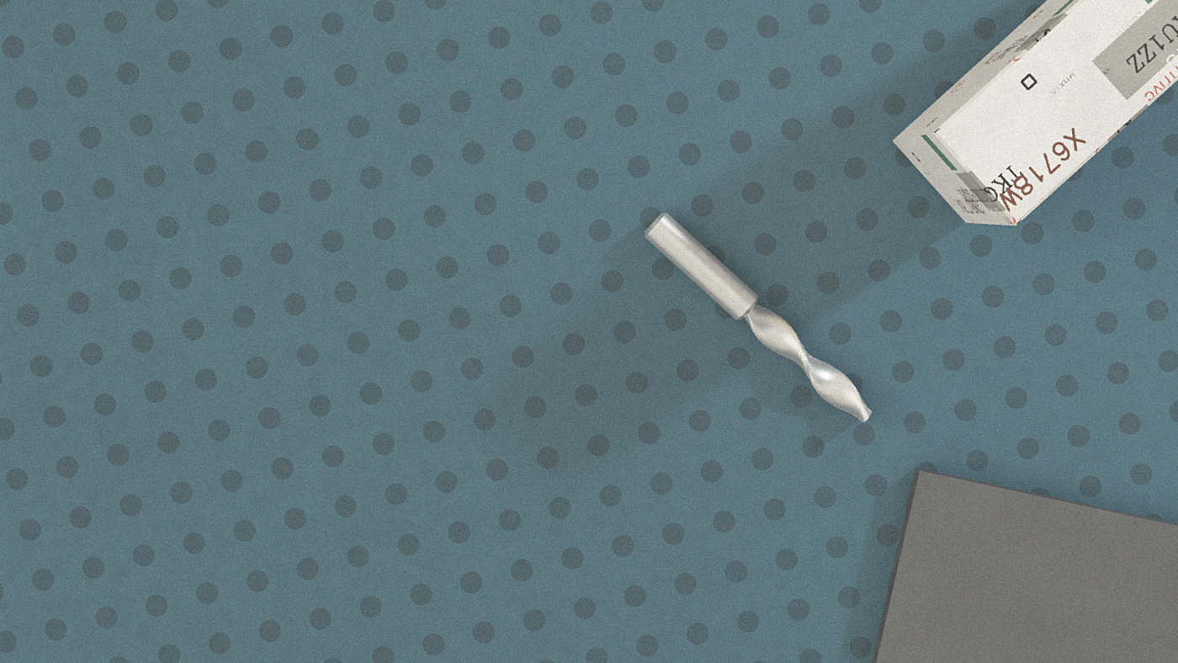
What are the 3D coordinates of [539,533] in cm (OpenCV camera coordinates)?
(-1.3, 5.5, 59.3)

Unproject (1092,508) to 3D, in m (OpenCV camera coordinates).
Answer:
(0.136, 0.048, 0.585)

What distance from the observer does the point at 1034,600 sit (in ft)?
1.92

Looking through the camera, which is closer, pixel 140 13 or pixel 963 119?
pixel 963 119

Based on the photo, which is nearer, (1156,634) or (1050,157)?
(1050,157)

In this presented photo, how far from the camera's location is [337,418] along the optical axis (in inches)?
23.25

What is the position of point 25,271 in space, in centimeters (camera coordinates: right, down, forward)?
(-15.3, -1.6, 58.8)

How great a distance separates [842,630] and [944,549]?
0.119 ft

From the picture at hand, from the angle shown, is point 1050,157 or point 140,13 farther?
point 140,13

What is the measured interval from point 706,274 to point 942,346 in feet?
0.22

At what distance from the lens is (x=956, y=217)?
1.928 feet

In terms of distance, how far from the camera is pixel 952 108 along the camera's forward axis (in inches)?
20.85

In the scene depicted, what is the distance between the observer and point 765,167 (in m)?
0.59

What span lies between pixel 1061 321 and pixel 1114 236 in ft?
0.09

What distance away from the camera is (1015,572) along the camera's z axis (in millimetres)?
586

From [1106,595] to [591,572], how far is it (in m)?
0.14

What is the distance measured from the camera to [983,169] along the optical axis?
517mm

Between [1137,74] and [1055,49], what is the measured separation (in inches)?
0.80

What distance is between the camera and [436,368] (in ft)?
1.94

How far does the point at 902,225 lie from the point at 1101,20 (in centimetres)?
9.3

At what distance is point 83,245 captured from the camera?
0.59 metres
